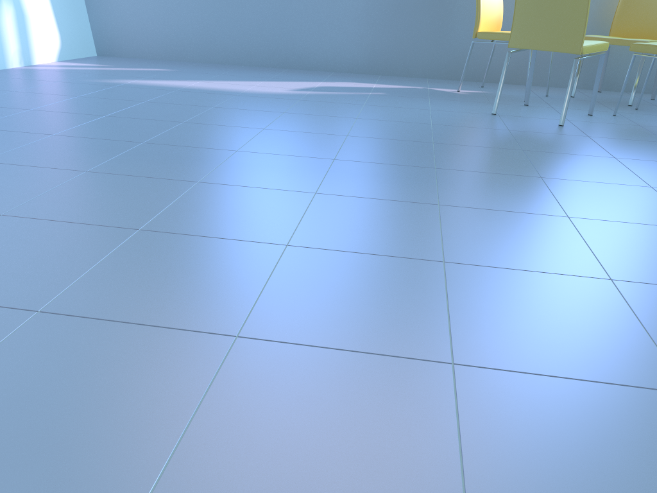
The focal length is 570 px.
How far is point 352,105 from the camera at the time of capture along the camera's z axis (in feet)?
9.91

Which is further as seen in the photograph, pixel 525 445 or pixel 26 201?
pixel 26 201

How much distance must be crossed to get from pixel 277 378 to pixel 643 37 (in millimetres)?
3872

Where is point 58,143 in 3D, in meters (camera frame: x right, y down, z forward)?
(-0.95, -0.36, 2.01)

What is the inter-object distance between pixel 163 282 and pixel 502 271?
0.70 metres

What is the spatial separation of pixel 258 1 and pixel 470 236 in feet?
11.3

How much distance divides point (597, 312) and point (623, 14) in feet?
11.3

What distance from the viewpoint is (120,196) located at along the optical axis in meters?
1.54

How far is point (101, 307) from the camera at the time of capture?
3.29 feet

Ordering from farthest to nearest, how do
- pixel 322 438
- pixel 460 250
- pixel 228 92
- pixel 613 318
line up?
pixel 228 92 > pixel 460 250 > pixel 613 318 > pixel 322 438

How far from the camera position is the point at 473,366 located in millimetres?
898

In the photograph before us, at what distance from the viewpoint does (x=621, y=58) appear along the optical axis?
400cm

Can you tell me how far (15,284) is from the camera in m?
1.07

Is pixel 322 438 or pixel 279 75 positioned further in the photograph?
pixel 279 75

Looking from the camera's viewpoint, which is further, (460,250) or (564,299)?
(460,250)

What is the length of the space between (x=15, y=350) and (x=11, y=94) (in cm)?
241

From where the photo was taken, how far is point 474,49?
4.12 metres

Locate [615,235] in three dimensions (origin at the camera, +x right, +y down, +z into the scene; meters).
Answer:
(0.73, -0.03, 1.45)

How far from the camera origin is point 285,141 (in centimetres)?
221

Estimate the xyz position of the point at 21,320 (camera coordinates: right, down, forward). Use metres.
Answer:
(-0.52, 0.12, 0.95)

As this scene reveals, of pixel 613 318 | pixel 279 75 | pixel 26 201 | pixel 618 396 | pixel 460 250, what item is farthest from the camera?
pixel 279 75

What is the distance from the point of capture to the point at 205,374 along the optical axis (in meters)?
0.84

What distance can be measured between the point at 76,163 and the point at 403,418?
4.77 ft
